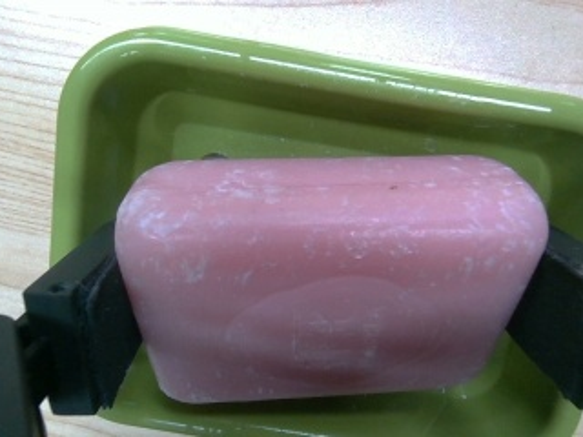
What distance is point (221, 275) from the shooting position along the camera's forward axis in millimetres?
65

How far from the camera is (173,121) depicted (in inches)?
4.11

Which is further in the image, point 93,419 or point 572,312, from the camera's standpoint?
point 93,419

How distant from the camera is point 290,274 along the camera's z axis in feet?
0.21

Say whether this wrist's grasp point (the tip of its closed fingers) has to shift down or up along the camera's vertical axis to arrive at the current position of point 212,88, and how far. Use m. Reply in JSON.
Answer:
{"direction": "up", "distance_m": 0.037}

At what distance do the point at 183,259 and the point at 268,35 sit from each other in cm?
7.7

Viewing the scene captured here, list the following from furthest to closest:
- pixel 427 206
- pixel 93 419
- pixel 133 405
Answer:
pixel 93 419, pixel 133 405, pixel 427 206

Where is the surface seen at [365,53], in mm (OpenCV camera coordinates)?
(21, -48, 114)

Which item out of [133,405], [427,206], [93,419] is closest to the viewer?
[427,206]

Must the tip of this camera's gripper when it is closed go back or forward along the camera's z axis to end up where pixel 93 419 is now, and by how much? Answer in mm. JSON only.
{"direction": "forward", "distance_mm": 23}

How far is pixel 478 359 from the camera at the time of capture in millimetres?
79

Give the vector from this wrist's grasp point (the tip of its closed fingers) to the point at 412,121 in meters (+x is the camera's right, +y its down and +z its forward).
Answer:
(0.019, -0.030, -0.017)

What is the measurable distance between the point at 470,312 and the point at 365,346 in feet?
0.07

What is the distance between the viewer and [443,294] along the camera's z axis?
0.07 metres

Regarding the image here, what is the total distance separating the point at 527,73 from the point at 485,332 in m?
0.08

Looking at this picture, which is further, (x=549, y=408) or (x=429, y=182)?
(x=549, y=408)

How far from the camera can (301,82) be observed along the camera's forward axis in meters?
0.07

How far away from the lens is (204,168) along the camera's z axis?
7.0 centimetres

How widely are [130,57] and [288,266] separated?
0.164 feet

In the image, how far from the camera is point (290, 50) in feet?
0.24

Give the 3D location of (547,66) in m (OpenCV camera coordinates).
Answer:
(0.075, -0.044, 0.113)

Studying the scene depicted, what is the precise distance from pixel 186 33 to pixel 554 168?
3.62 inches

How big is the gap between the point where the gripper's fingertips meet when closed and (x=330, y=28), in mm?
61

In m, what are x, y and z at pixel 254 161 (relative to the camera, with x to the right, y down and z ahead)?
(-0.007, -0.011, 0.074)

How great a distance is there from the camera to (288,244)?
62 mm

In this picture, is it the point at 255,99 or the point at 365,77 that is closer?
the point at 365,77
